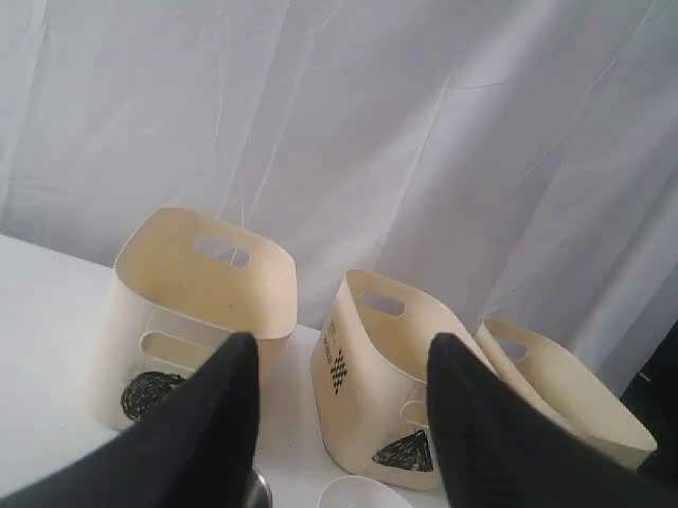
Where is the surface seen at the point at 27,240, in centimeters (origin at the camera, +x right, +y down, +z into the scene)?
(-45.1, 1.5, 76.6)

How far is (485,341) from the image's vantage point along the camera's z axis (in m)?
0.72

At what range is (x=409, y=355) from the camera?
0.78 m

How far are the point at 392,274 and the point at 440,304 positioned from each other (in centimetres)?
13.5

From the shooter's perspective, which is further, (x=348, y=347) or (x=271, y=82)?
(x=271, y=82)

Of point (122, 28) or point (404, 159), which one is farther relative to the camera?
point (404, 159)

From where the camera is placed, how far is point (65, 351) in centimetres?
54.7

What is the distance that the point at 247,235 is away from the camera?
68.5 centimetres

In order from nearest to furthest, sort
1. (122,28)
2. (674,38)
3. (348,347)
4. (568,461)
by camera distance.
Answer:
(568,461)
(348,347)
(122,28)
(674,38)

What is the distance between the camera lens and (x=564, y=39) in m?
0.76

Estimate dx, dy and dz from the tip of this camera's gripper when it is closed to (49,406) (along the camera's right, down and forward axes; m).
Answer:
(-0.261, 0.127, 0.355)

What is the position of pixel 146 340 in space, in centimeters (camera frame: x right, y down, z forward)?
(-16.1, 9.3, 44.4)

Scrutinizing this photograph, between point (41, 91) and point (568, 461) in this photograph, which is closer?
point (568, 461)

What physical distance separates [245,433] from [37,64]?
717mm

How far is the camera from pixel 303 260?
2.762ft

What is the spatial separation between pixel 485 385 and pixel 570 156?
0.83 m

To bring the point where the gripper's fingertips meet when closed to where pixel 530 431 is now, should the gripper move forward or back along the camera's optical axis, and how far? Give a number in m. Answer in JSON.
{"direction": "back", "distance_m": 0.042}

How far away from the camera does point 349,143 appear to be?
77.7 centimetres

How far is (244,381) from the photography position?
0.12m

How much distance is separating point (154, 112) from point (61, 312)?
0.29m

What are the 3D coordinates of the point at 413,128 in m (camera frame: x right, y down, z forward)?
(0.114, -0.153, 0.781)

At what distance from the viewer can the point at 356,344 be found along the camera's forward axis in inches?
22.70

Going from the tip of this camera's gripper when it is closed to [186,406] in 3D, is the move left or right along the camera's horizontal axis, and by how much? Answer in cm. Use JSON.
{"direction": "left", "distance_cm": 2.7}

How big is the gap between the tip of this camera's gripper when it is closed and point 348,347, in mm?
489

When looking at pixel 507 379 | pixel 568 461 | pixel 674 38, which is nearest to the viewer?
pixel 568 461

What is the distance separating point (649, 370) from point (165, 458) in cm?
120.5

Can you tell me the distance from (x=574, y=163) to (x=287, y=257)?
0.50m
